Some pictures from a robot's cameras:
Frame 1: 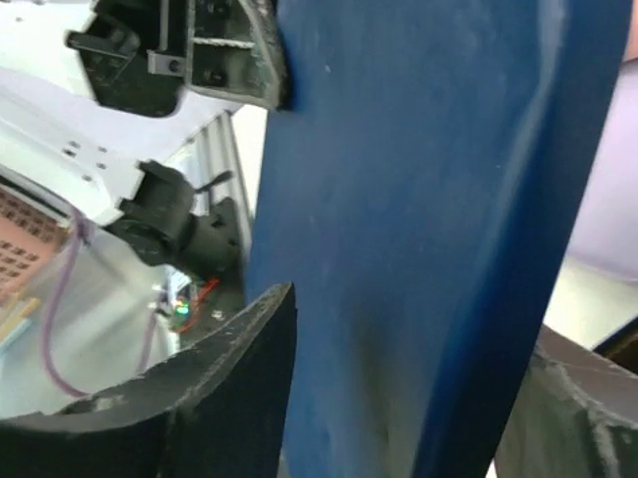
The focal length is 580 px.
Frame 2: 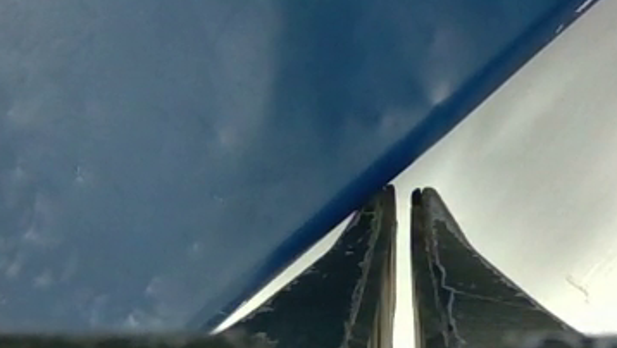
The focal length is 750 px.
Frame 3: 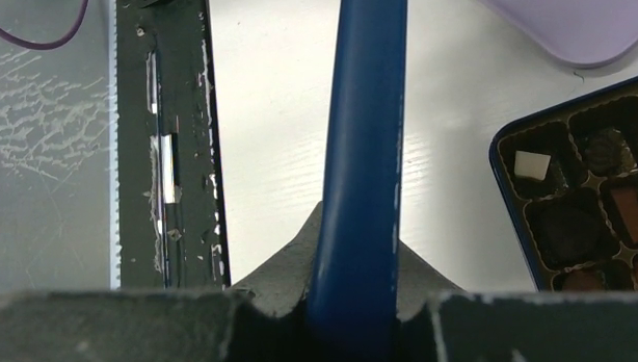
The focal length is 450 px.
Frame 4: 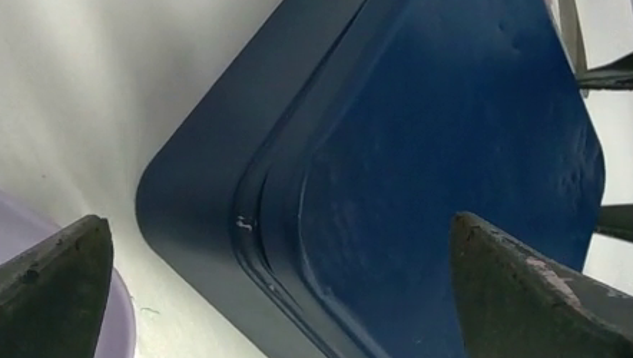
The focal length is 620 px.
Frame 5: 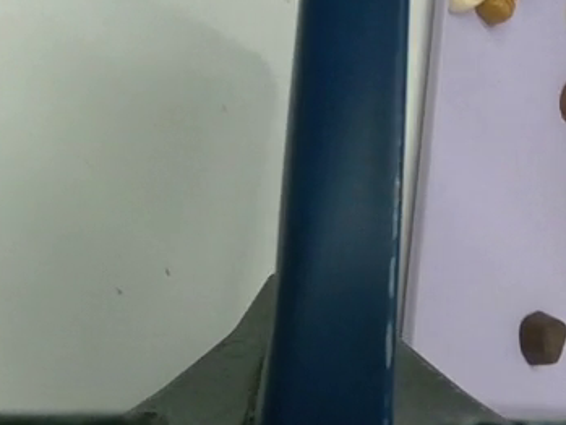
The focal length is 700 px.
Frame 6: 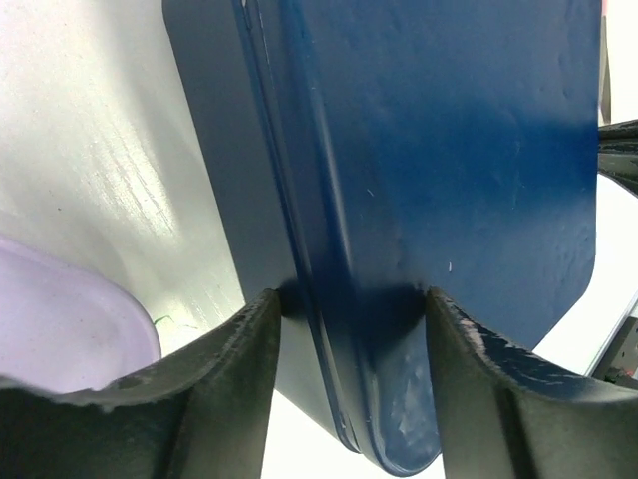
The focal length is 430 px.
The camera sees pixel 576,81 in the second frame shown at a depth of 17.6cm.
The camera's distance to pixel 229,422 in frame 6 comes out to 8.0cm.
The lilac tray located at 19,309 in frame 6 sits 13.4cm from the camera.
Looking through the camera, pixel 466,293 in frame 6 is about 15.3cm away.
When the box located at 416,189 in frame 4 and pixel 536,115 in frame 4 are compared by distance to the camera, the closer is the box located at 416,189 in frame 4.
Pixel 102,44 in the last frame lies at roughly 13.8cm from the camera.
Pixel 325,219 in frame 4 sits 17.2cm from the camera.
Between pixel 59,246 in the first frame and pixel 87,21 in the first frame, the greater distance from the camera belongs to pixel 59,246 in the first frame.
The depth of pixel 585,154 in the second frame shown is 18.2cm.
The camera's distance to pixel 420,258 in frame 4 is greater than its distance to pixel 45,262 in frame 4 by 9.6cm.
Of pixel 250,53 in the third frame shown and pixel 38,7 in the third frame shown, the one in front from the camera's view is pixel 250,53 in the third frame shown.
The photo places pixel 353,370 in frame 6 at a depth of 12.4cm.
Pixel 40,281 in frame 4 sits 10.2cm from the camera.
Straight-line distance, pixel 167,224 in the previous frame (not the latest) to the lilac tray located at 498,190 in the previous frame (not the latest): 21.5cm.
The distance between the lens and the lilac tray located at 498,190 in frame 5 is 40.2cm.
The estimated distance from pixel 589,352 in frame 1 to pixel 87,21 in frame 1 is 38.0cm.
